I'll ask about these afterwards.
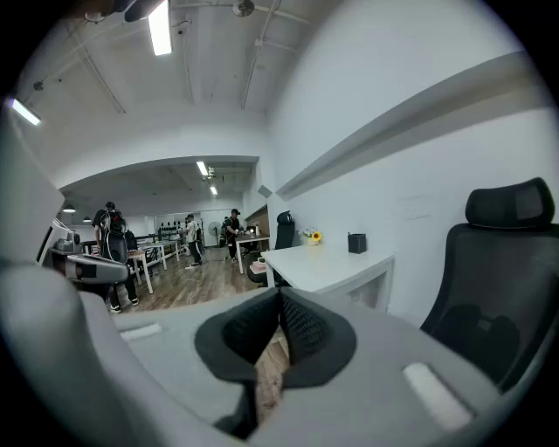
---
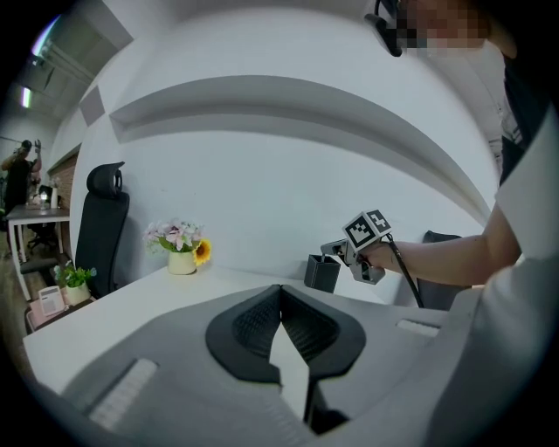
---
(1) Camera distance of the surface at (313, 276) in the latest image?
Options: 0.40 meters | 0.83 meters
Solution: 0.40 meters
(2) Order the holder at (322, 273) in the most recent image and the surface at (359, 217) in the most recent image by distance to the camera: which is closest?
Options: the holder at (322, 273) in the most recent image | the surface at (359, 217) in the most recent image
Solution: the surface at (359, 217) in the most recent image
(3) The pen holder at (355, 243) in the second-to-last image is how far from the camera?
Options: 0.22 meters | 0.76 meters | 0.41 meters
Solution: 0.76 meters
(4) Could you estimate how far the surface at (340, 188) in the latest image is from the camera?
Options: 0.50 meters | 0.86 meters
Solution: 0.50 meters
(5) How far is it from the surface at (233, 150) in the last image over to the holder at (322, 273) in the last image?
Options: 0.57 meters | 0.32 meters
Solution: 0.57 meters
